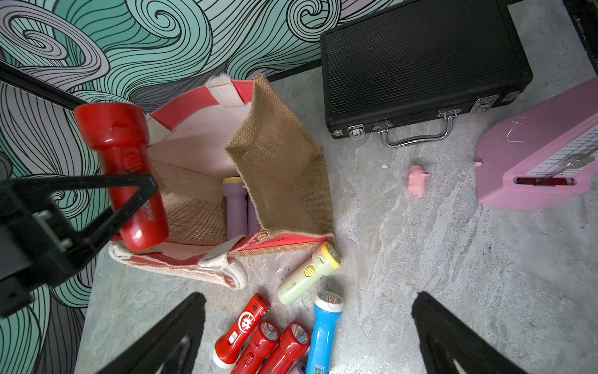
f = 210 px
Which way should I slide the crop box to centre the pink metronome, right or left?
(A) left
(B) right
(B) right
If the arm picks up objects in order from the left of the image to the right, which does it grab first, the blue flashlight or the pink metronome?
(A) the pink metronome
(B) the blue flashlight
(B) the blue flashlight
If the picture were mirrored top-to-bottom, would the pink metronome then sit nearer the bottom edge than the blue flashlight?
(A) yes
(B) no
(A) yes
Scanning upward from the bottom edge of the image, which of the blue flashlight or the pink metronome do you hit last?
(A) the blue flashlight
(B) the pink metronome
(B) the pink metronome
